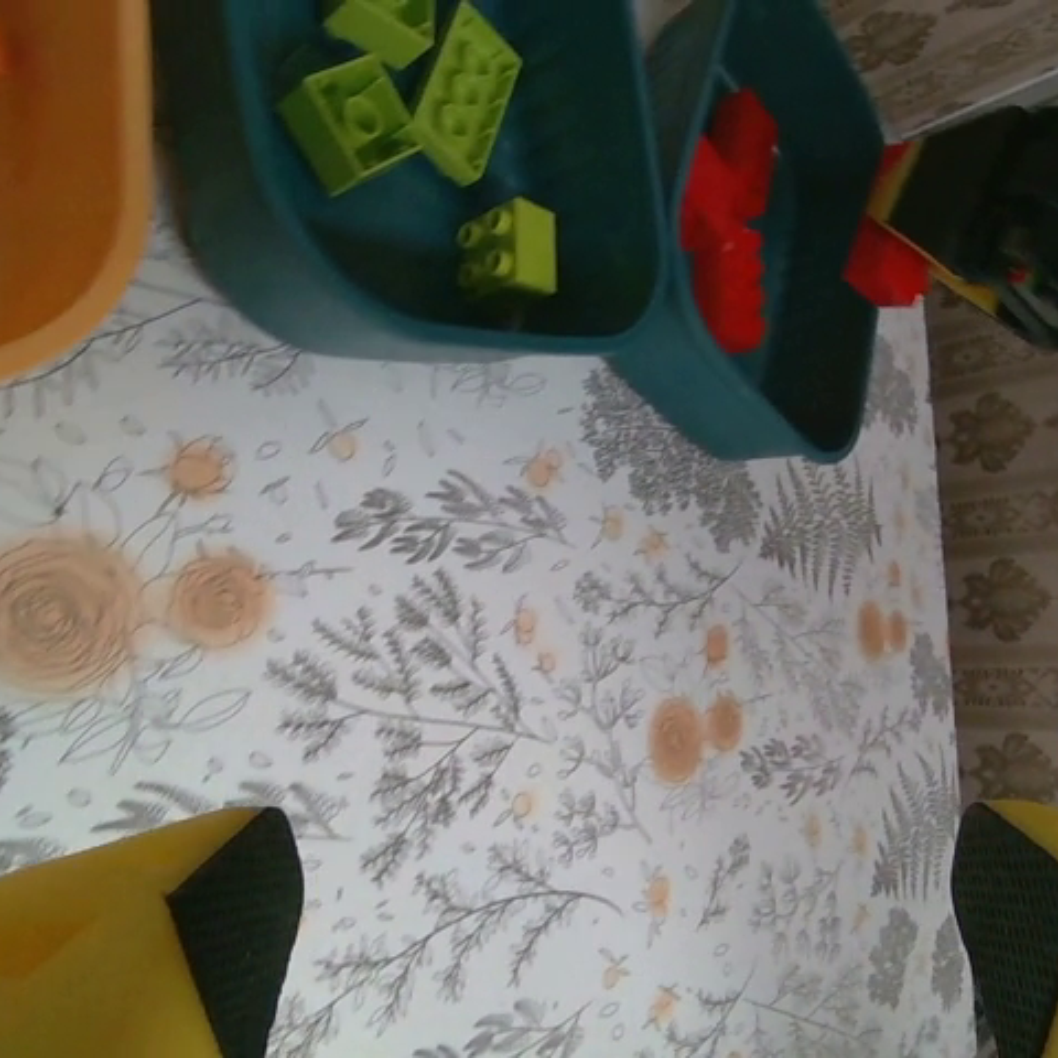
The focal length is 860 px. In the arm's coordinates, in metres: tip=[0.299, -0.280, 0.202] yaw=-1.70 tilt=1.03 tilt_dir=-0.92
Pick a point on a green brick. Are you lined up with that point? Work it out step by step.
Green brick: at (461, 104)
Spot straight below the gripper: (56, 770)
Gap right in the image ≈ 0.103 m
Gap up in the image ≈ 0.233 m
Image right, in the arm's axes = (cos(yaw), sin(yaw)) = (cos(-1.70), sin(-1.70)) = (-0.129, -0.992)
Image up, in the arm's axes = (-sin(yaw), cos(yaw)) = (0.992, -0.129)
Move = gap right * image right + gap up * image up = 0.103 * (-0.129, -0.992) + 0.233 * (0.992, -0.129) = (0.218, -0.132) m
Goal = tip + move = (0.299, -0.280) + (0.218, -0.132) = (0.517, -0.412) m
Length of the move = sqrt(0.218^2 + (-0.132)^2) = 0.255 m
Lined up (within 0.02 m)? 0.255 >= 0.02, so no
